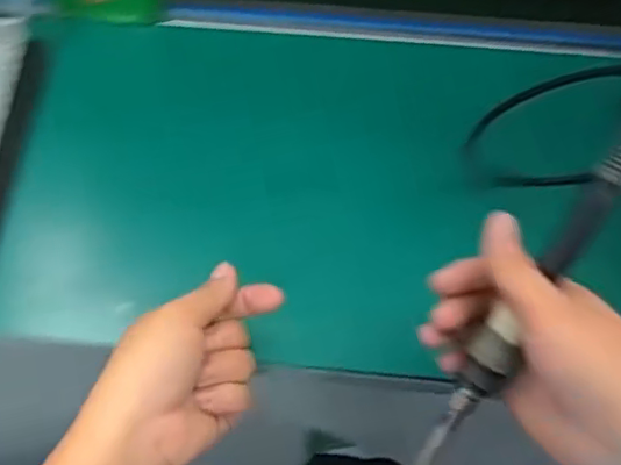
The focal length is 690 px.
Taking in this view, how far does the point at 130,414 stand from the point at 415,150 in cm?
59.0

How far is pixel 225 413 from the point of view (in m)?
0.350

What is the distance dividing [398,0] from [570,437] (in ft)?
1.983

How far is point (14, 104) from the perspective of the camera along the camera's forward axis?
0.471 m

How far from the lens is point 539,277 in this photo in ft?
1.083

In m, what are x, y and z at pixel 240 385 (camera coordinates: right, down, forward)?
(-0.037, 0.076, 0.355)

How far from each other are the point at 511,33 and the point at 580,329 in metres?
0.403

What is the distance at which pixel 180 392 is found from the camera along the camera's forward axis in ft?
1.065

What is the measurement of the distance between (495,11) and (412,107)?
5.34 inches

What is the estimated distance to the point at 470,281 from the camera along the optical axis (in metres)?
0.343

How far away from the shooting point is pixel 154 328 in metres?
0.322

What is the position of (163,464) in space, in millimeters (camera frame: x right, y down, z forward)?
(-67, 103, 313)

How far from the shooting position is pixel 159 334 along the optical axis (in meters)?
0.321

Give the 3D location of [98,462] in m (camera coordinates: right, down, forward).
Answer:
(-0.091, 0.097, 0.293)

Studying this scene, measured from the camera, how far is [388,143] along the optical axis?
846 millimetres

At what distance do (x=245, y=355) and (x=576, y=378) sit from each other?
0.493ft

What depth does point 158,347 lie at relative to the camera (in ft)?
1.045
